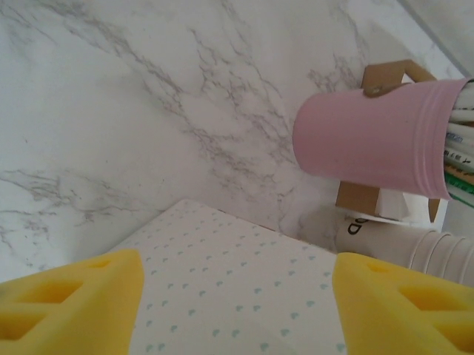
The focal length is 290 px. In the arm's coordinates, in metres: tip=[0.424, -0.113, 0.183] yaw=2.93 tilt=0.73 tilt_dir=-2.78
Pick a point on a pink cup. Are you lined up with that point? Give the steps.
Pink cup: at (382, 140)
Going straight down, the gripper lands at: (111, 189)
Gap right in the picture: about 0.204 m
Gap up in the picture: about 0.040 m
Picture right, in the arm's axes = (cos(yaw), sin(yaw)) = (cos(2.93), sin(2.93)) = (-0.978, 0.210)
Picture up, in the arm's axes = (-sin(yaw), cos(yaw)) = (-0.210, -0.978)
Move = gap right * picture right + gap up * picture up = 0.204 * (-0.978, 0.210) + 0.040 * (-0.210, -0.978) = (-0.208, 0.004) m
Target = tip + move = (0.424, -0.113) + (-0.208, 0.004) = (0.216, -0.109) m
Distance to move = sqrt((-0.208)^2 + 0.004^2) = 0.208 m
Lined up (within 0.02 m)? 0.208 >= 0.02, so no
